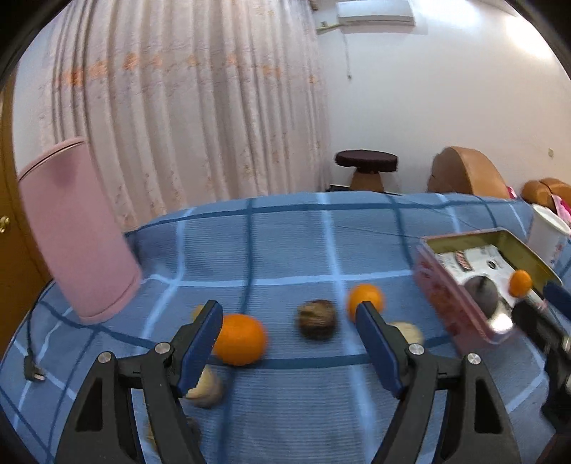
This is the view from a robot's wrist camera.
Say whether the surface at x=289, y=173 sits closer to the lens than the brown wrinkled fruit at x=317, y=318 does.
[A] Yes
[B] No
B
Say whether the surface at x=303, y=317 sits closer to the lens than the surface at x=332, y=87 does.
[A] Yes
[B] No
A
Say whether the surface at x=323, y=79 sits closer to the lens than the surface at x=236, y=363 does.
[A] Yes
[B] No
B
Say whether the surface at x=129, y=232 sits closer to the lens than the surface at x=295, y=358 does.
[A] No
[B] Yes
A
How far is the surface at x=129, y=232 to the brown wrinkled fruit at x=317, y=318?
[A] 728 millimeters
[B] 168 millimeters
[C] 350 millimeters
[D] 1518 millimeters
C
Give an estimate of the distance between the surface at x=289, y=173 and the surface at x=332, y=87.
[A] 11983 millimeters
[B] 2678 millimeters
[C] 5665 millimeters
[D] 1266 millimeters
D
